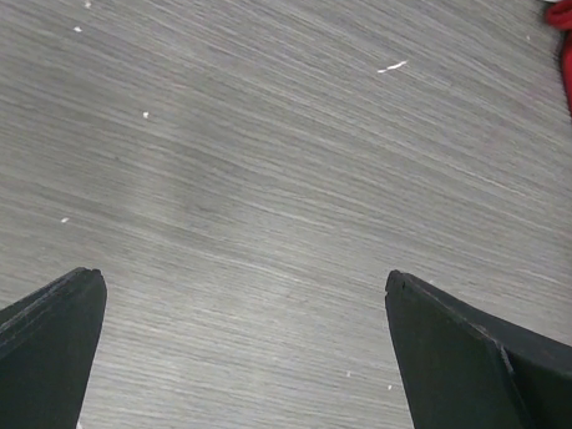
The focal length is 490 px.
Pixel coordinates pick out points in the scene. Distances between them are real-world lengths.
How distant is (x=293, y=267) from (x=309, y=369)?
0.068 metres

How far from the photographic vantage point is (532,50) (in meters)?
0.358

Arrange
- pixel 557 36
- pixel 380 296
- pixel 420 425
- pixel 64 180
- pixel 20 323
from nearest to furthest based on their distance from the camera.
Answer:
pixel 20 323 → pixel 420 425 → pixel 64 180 → pixel 380 296 → pixel 557 36

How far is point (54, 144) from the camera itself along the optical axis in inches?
10.00

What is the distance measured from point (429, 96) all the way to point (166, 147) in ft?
0.579

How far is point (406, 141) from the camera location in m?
0.327

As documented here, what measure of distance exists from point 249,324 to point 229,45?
0.546 ft

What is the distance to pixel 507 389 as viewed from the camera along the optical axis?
0.272 feet

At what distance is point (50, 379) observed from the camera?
10.5 cm

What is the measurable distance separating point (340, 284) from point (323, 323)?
27mm

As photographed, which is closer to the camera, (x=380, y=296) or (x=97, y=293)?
(x=97, y=293)

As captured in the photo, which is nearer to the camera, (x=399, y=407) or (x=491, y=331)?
(x=491, y=331)

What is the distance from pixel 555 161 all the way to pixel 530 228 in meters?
0.053

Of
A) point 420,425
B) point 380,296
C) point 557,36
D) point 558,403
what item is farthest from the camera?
point 557,36

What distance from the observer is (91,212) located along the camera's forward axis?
0.263 m

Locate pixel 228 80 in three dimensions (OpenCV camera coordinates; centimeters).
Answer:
(-3.3, -7.8, 28.4)

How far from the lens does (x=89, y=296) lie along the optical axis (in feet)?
0.433

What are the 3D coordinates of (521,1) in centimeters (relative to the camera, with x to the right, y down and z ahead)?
(16.4, -14.8, 35.1)

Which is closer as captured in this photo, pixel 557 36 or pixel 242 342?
pixel 242 342

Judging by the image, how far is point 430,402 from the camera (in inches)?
4.62

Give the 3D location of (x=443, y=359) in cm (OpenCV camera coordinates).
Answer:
(3.5, 3.2, 11.0)

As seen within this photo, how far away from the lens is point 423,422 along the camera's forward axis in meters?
0.122

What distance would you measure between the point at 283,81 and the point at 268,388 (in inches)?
7.46
